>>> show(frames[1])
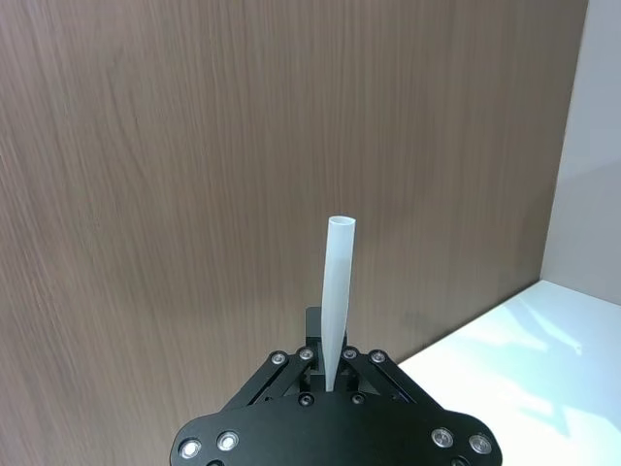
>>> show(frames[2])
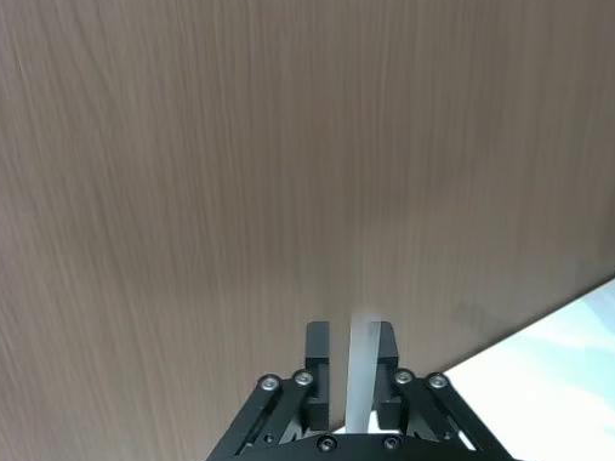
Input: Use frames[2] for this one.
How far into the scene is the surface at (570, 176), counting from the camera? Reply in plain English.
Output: It's about 20.4 in away.
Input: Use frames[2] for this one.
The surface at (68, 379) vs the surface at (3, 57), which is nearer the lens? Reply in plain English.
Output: It's the surface at (3, 57).
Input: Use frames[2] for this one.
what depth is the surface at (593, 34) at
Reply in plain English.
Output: 18.0 in, roughly.
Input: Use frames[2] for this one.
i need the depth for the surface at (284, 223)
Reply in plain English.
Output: It's about 13.1 in away.
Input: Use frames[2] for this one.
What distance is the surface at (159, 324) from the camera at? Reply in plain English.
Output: It's roughly 12.0 in from the lens.
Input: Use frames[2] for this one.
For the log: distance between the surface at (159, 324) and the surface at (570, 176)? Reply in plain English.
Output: It comes to 18.1 in.
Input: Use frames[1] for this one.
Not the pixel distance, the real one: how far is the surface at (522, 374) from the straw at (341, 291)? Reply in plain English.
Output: That's roughly 18.8 in.
